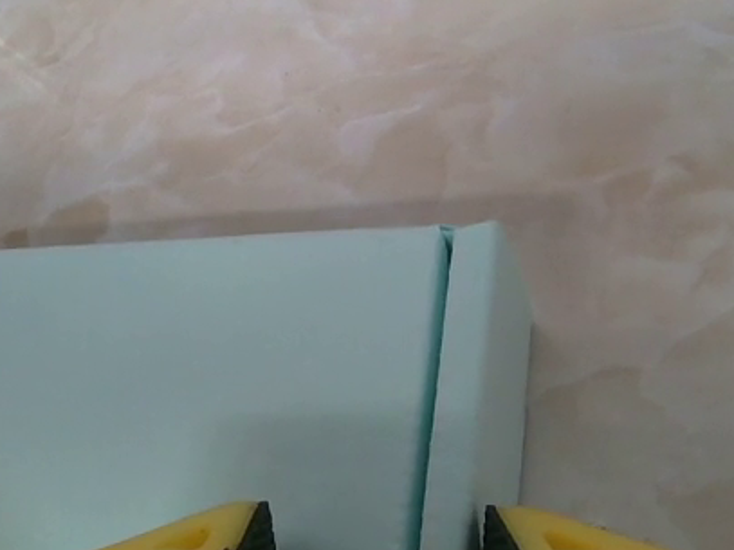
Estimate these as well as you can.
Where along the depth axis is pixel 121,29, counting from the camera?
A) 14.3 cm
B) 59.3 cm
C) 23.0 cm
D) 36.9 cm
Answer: C
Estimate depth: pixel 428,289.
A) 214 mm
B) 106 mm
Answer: B
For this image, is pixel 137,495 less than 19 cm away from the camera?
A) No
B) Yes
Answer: B
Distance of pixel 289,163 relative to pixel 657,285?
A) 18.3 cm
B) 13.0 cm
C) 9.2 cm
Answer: C
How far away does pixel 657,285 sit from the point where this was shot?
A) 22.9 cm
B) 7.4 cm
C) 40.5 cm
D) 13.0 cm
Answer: D
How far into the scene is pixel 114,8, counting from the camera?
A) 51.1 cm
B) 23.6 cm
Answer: B
